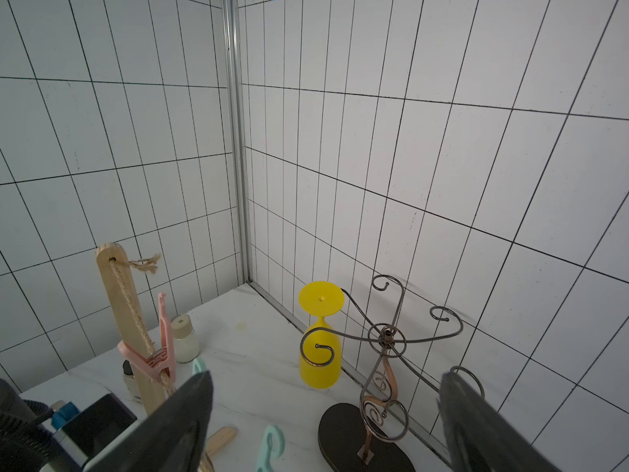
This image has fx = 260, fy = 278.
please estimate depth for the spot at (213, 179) The camera is 0.824 metres from the spot at (213, 179).
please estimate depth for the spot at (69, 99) The camera is 0.550 metres from the spot at (69, 99).
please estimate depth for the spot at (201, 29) The camera is 0.668 metres from the spot at (201, 29).
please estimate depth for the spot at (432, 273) The camera is 0.478 metres from the spot at (432, 273).
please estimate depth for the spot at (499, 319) The camera is 0.410 metres from the spot at (499, 319).
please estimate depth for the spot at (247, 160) The camera is 0.843 metres from the spot at (247, 160).
